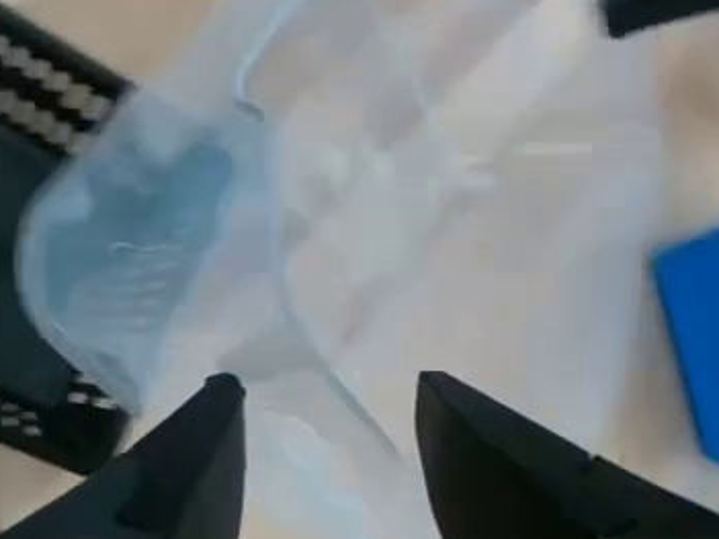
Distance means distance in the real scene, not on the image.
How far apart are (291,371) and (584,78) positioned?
0.894 feet

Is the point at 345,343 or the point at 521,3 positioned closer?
the point at 345,343

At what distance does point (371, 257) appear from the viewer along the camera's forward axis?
306 millimetres

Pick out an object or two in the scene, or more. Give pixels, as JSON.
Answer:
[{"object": "clear wall", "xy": [316, 415]}]

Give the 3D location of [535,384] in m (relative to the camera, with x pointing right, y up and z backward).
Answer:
(0.087, -0.058, -0.349)

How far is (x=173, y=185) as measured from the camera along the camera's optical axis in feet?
0.84

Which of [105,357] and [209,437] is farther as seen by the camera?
[105,357]

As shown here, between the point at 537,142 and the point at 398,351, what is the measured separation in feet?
0.52

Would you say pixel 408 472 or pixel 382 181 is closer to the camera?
pixel 408 472

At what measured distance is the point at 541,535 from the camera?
0.07 m

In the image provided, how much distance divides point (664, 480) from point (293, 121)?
285 mm

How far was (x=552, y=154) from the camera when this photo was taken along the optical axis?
1.289ft

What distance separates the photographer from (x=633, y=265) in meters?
0.41

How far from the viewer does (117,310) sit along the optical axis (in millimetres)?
233

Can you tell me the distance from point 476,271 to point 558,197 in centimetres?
8.1

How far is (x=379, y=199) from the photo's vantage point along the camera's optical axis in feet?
1.04

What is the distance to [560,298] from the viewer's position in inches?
14.64

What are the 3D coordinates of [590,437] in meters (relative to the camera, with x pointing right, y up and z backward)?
(0.119, -0.088, -0.364)
